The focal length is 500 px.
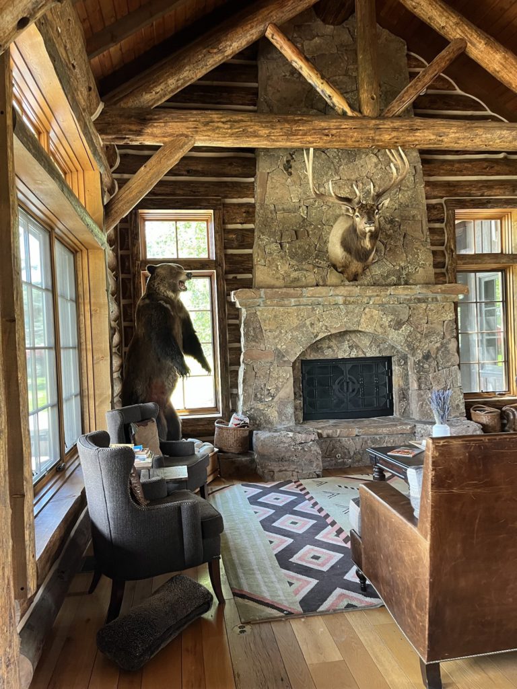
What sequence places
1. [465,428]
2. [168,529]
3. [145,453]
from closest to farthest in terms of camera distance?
1. [168,529]
2. [145,453]
3. [465,428]

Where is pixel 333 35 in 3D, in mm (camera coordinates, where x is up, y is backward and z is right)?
(3719, -6047, 904)

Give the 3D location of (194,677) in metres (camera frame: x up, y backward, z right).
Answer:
(-1.47, -2.22, -0.28)

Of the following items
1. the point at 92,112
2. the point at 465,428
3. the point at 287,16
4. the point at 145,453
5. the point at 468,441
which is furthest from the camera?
the point at 465,428

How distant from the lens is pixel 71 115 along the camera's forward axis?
3.31m

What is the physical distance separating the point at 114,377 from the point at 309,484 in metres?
2.22

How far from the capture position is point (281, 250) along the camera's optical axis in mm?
5871

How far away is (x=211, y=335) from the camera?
6461mm

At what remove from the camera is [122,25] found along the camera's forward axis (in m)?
4.00

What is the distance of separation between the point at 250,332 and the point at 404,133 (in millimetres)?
2573

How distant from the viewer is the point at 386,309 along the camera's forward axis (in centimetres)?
595

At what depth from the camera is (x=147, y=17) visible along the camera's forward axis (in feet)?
13.4

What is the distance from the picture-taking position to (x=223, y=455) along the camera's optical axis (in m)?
5.47

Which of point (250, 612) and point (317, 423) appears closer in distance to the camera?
point (250, 612)

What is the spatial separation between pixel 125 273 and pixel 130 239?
0.42m

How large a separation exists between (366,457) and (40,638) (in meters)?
4.20

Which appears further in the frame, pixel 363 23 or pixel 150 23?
pixel 363 23

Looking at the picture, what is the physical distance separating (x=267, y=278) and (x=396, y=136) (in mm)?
2004

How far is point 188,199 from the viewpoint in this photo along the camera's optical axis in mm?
6238

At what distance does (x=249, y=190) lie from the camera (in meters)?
6.36

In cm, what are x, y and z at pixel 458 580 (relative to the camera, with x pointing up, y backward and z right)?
(-93, -197, 79)

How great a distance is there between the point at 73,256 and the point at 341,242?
2.96 meters

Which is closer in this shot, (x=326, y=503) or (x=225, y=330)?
(x=326, y=503)
